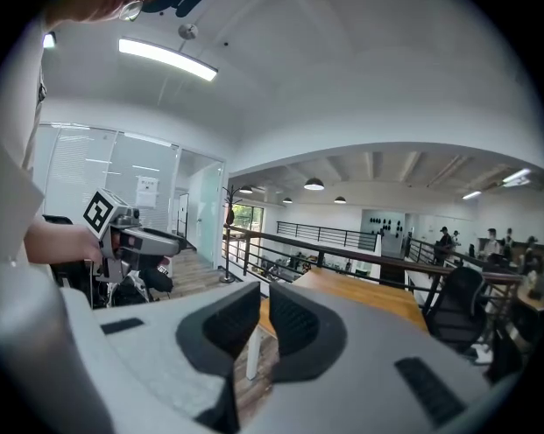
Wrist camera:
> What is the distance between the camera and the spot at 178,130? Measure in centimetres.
182.6
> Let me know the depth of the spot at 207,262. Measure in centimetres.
282.7
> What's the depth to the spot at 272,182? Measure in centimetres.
687.3
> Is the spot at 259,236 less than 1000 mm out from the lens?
No.
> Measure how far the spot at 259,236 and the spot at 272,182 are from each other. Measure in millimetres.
5144
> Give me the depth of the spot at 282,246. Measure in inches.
326.4
